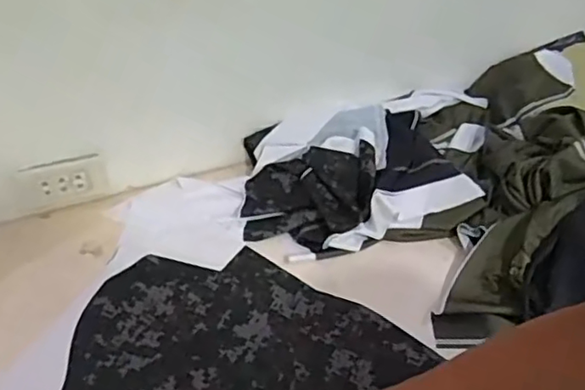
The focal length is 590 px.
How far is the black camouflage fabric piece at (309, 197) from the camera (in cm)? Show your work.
Opposite edges: (245, 190), (374, 190)
Real size ≈ 19.3 cm
Size in pixels = 374 - 245 = 129 px
Depth = focal length * real size / size in pixels = 590 * 19.3 / 129 = 88.3 cm
